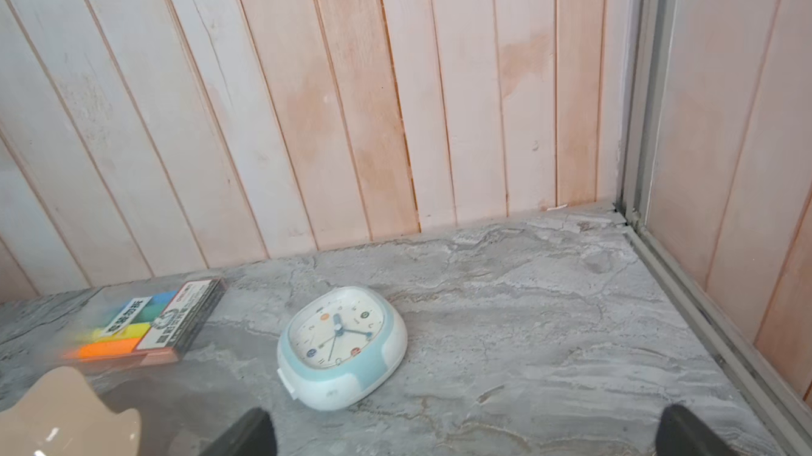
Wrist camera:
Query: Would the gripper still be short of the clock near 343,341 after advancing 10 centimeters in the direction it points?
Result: yes
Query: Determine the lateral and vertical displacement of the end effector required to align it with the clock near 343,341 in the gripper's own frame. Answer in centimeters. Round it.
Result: Move 9 centimeters left and 16 centimeters down.
